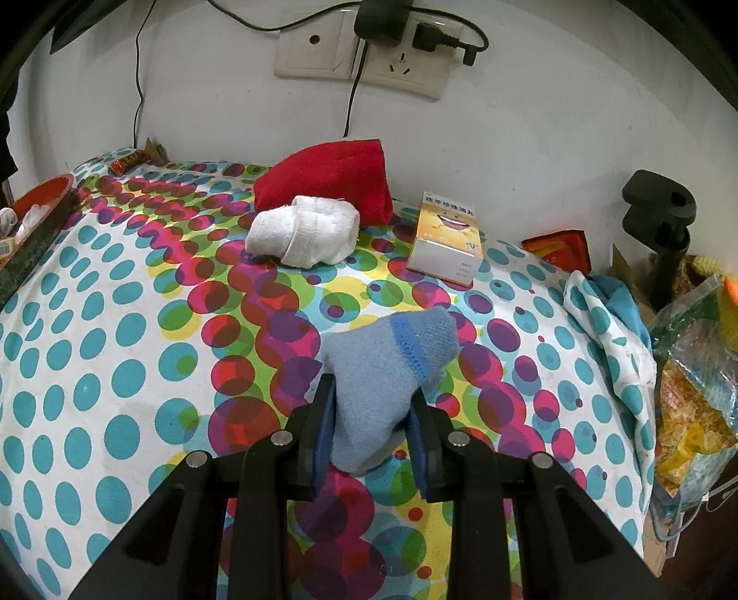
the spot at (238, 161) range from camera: 29.2 cm.
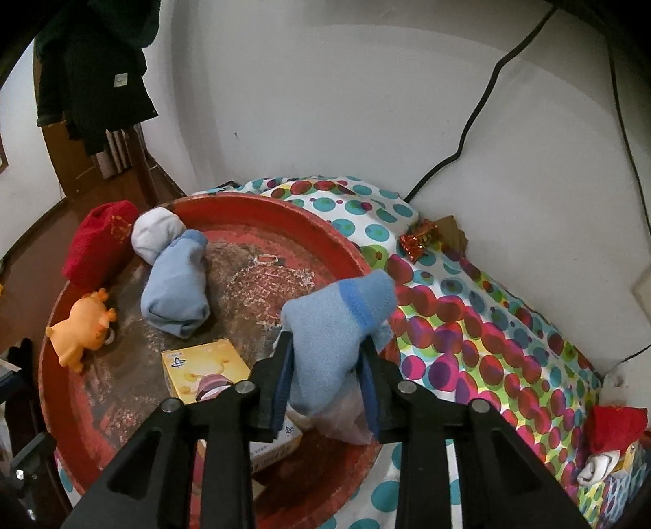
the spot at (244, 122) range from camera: 45.6 cm.
